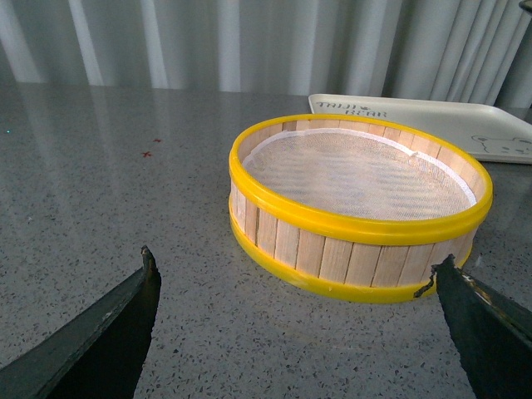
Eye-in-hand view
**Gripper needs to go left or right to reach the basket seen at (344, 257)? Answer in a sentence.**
Relative to my fingers, the basket seen at (344, 257) is on my right.

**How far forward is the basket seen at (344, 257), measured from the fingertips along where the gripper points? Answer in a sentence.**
For the fingertips to be even with the basket seen at (344, 257), the arm must advance 0.093 metres.

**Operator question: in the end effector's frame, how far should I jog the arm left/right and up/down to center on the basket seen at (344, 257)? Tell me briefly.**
Go 0.043 metres right and 0.068 metres down.

